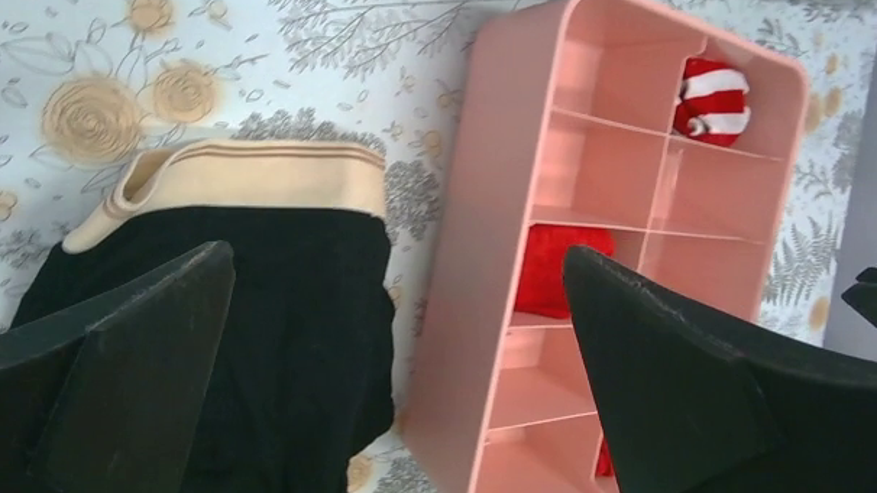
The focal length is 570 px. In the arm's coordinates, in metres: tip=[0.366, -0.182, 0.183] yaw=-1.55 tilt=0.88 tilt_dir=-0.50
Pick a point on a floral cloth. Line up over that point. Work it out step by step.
Floral cloth: at (142, 3)
Going straight down, the gripper lands at: (238, 185)
Gap right in the image ≈ -0.039 m
Gap up in the image ≈ 0.084 m
Image right, in the arm's axes = (cos(yaw), sin(yaw)) = (cos(-1.55), sin(-1.55)) = (0.021, -1.000)
Image up, in the arm's axes = (-sin(yaw), cos(yaw)) = (1.000, 0.021)
Move = gap right × image right + gap up × image up = -0.039 × (0.021, -1.000) + 0.084 × (1.000, 0.021) = (0.083, 0.041) m
New position = tip + move = (0.366, -0.182) + (0.083, 0.041) = (0.449, -0.141) m
Distance to move = √(0.083² + 0.041²) = 0.093 m
Already lined up (within 0.02 m)? 0.093 ≥ 0.02, so no
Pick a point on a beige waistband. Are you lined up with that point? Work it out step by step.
Beige waistband: at (209, 172)
Going straight down, the gripper lands at: (238, 185)
Gap right in the image ≈ -0.013 m
Gap up in the image ≈ 0.006 m
Image right, in the arm's axes = (cos(yaw), sin(yaw)) = (cos(-1.55), sin(-1.55)) = (0.021, -1.000)
Image up, in the arm's axes = (-sin(yaw), cos(yaw)) = (1.000, 0.021)
Move = gap right × image right + gap up × image up = -0.013 × (0.021, -1.000) + 0.006 × (1.000, 0.021) = (0.006, 0.013) m
New position = tip + move = (0.366, -0.182) + (0.006, 0.013) = (0.372, -0.169) m
Distance to move = √(0.006² + 0.013²) = 0.014 m
Lined up (within 0.02 m)? 0.014 < 0.02, so yes
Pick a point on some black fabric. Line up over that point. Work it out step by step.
Black fabric: at (300, 389)
Going straight down, the gripper lands at: (238, 185)
Gap right in the image ≈ 0.022 m
Gap up in the image ≈ -0.103 m
Image right, in the arm's axes = (cos(yaw), sin(yaw)) = (cos(-1.55), sin(-1.55)) = (0.021, -1.000)
Image up, in the arm's axes = (-sin(yaw), cos(yaw)) = (1.000, 0.021)
Move = gap right × image right + gap up × image up = 0.022 × (0.021, -1.000) + (-0.103) × (1.000, 0.021) = (-0.103, -0.024) m
New position = tip + move = (0.366, -0.182) + (-0.103, -0.024) = (0.263, -0.206) m
Distance to move = √((-0.103)² + (-0.024)²) = 0.106 m
Already lined up (within 0.02 m)? 0.106 ≥ 0.02, so no
